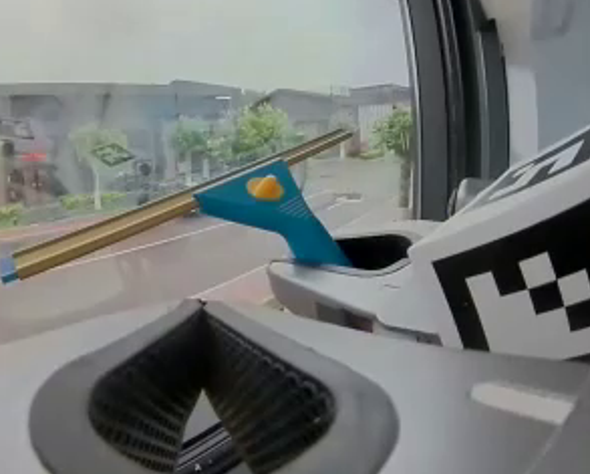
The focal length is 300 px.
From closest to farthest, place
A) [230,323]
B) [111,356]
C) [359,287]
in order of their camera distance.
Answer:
[111,356] → [230,323] → [359,287]

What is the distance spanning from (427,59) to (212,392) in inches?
26.52

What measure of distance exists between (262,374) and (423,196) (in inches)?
25.47

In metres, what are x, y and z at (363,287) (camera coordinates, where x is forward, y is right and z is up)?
(0.160, 0.034, -0.025)

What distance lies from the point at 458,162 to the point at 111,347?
0.67 m

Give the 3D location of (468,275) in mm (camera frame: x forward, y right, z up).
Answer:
(103, 57, -14)

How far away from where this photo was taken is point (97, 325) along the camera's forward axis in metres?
0.08

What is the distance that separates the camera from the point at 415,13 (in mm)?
529

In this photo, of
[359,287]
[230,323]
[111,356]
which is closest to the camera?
[111,356]

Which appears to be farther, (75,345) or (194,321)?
(194,321)

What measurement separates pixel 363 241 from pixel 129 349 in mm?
171

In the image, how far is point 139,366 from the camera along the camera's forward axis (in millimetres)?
74

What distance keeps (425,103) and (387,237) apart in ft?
1.67

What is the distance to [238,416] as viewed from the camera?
0.10 m

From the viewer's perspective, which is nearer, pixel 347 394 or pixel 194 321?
pixel 347 394

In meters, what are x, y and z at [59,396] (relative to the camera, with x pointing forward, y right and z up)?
(0.052, -0.047, -0.039)

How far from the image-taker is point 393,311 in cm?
14.2

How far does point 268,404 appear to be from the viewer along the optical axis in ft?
0.29

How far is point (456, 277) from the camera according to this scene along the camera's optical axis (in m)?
0.11

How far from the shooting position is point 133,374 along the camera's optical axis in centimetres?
7.2

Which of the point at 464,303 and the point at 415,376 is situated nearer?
the point at 415,376

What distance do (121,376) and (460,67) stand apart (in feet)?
2.30

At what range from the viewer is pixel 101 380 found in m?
0.06
